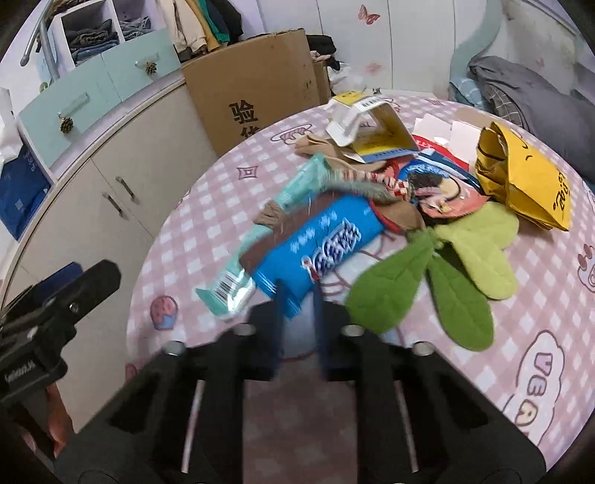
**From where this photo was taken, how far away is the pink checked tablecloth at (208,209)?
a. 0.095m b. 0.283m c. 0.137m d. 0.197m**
d

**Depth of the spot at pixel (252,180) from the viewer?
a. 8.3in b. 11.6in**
a

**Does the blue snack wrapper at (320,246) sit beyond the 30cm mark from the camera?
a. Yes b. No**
b

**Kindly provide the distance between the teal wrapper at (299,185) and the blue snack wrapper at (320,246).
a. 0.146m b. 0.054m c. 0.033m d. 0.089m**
b

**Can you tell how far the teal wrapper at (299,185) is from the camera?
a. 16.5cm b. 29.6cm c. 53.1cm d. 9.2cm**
a

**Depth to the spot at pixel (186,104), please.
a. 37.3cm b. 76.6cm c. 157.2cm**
b

